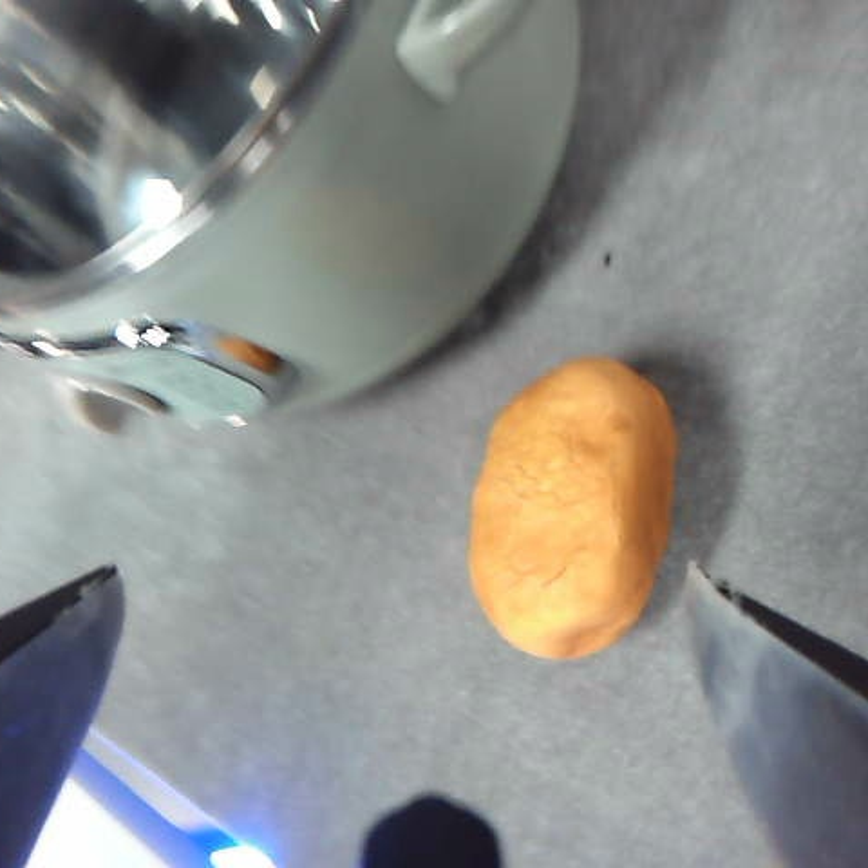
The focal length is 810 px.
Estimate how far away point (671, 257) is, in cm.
28.7
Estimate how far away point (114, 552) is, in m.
0.389
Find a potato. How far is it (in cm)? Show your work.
Location: (574, 492)
Opposite edges: (472, 499), (669, 516)
Span in pixels = √((669 - 472)² + (516 - 499)²) = 198 px
Actual span ≈ 6.1 cm
Distance from the camera = focal length · actual span / span in pixels = 810 · 6.1 / 198 = 25.0 cm
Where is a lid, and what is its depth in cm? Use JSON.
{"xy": [91, 185], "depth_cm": 36.4}
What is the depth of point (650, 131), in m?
0.302
